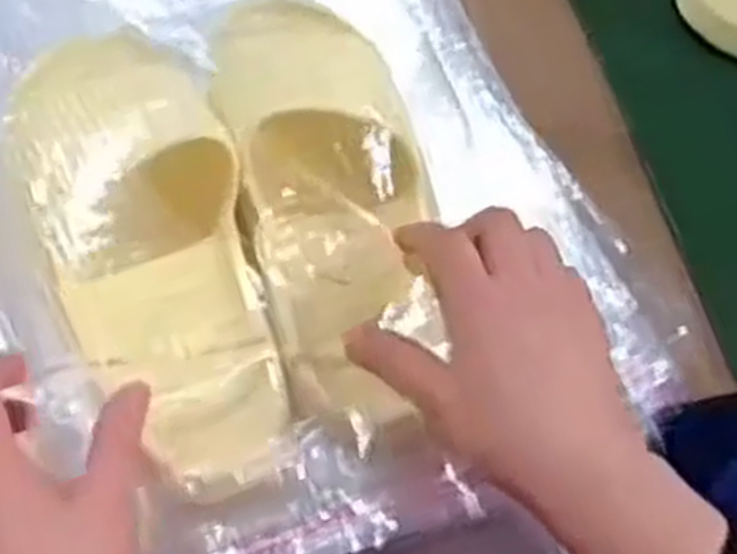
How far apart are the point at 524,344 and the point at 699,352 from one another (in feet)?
0.532

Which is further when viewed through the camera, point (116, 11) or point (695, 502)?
point (116, 11)

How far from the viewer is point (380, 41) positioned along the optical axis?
605 millimetres

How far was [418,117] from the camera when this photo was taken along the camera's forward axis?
588 millimetres

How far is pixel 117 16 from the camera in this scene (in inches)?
23.97

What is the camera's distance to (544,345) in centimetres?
47.2

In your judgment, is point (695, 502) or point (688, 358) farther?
point (688, 358)

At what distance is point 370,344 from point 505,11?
0.322 metres

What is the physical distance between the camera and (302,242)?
0.524m

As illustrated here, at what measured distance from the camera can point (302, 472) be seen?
1.616 ft

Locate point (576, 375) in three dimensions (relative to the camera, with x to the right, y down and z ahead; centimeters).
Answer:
(8.7, 4.0, 46.8)

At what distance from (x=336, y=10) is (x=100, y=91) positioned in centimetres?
14.6

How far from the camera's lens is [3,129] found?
1.816 feet

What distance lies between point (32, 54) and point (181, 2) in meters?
0.090

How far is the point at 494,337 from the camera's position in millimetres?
474

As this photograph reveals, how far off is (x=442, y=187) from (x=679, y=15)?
9.29 inches

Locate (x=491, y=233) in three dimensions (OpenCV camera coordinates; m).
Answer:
(0.056, -0.021, 0.504)

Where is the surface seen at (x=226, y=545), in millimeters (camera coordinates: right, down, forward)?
(-61, 113, 477)

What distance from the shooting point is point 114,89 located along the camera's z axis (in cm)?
57.3
